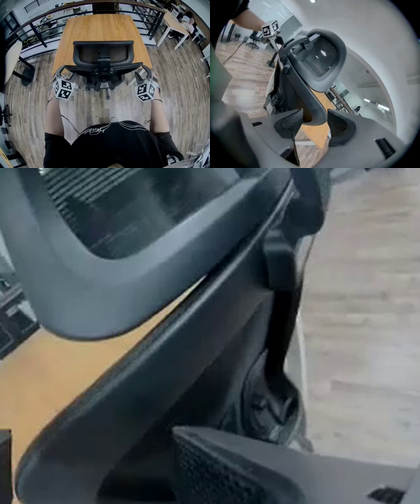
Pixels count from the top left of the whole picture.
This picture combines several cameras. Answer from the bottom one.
Taking depth into account, pixel (190, 490) and pixel (23, 445) are 61.2cm apart.
The distance from the camera to pixel (248, 451) comes out to 7.0cm.
Between pixel (182, 467) and pixel (23, 445), the one that comes first in depth is pixel (182, 467).
